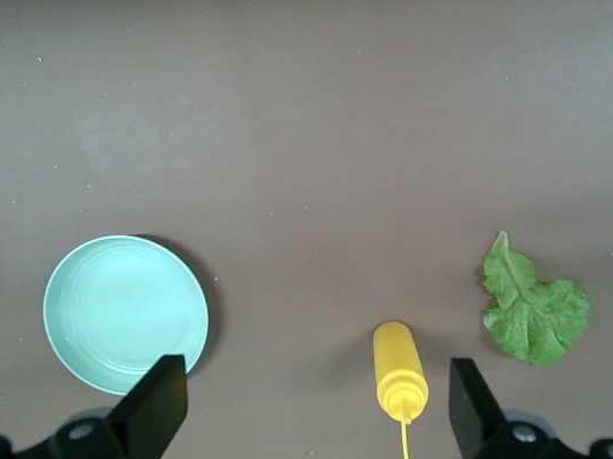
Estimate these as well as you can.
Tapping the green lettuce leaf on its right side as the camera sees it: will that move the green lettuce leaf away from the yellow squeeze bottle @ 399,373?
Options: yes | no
no

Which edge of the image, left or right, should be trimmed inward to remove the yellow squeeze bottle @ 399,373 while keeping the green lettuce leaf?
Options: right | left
left

